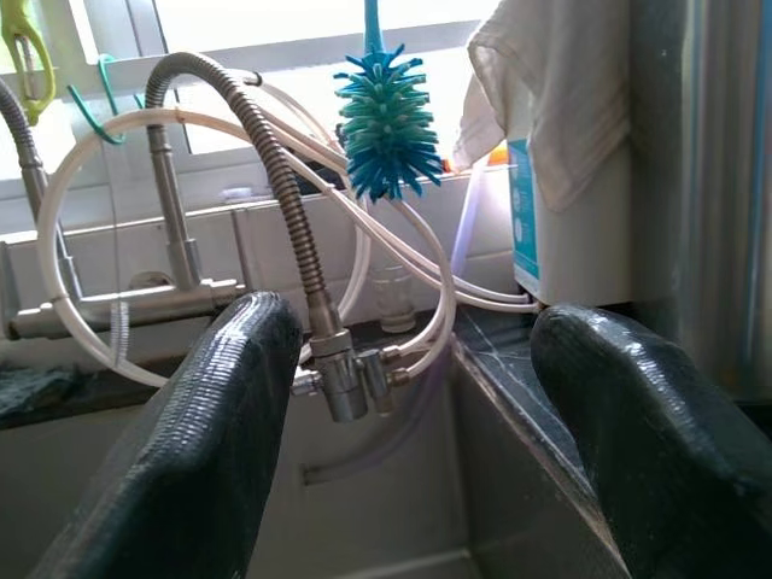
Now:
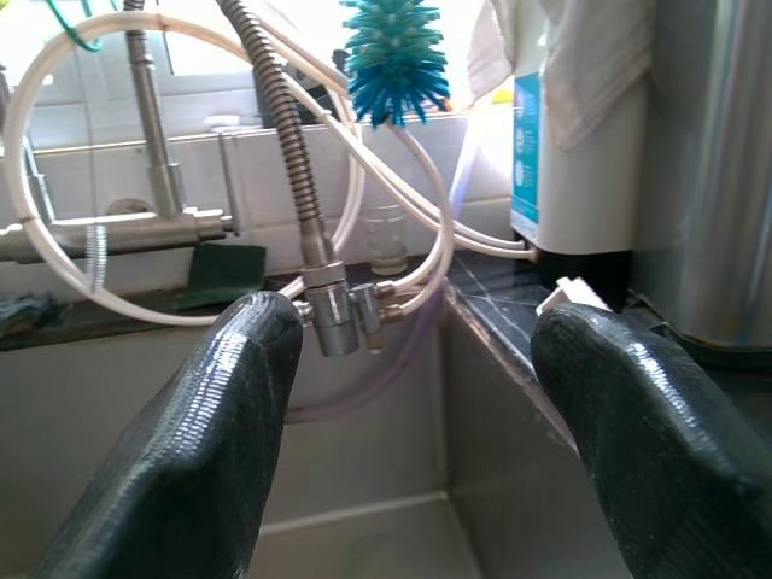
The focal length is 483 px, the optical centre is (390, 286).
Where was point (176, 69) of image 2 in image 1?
[193, 148]
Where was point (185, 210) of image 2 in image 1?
[201, 281]
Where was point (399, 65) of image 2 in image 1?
[393, 147]
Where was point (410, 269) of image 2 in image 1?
[419, 326]
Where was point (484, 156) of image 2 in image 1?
[484, 213]
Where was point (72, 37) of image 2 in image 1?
[100, 134]
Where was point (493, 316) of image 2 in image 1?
[499, 373]
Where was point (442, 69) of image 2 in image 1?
[433, 148]
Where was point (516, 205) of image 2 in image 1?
[518, 260]
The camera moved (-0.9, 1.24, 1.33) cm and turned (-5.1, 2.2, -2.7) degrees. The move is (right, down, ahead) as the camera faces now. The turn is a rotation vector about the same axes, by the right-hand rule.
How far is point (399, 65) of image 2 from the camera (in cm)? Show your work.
Same point in image 1: (393, 147)
Lens distortion: small
With the camera's turn undone = (393, 147) rotated by (5.1, -2.2, 2.7) degrees = (382, 99)
Shift in y = 99 - 65 = 34 px
Pixels from centre = 99 - 286 = -187 px
Depth = (focal length * move down - pixels from centre * move ahead) / shift = (483 * 1.24 - (-187) * 1.33) / 34 = (598.92 - (-248.71)) / 34 = 847.63 / 34 = 24.9 cm
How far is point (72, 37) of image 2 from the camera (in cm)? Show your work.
Same point in image 1: (100, 134)
Lens distortion: small
With the camera's turn undone = (100, 134) rotated by (5.1, -2.2, 2.7) degrees = (72, 66)
Shift in y = 66 - 37 = 29 px
Pixels from centre = 66 - 286 = -220 px
Depth = (focal length * move down - pixels from centre * move ahead) / shift = (483 * 1.24 - (-220) * 1.33) / 29 = (598.92 - (-292.6)) / 29 = 891.52 / 29 = 30.7 cm
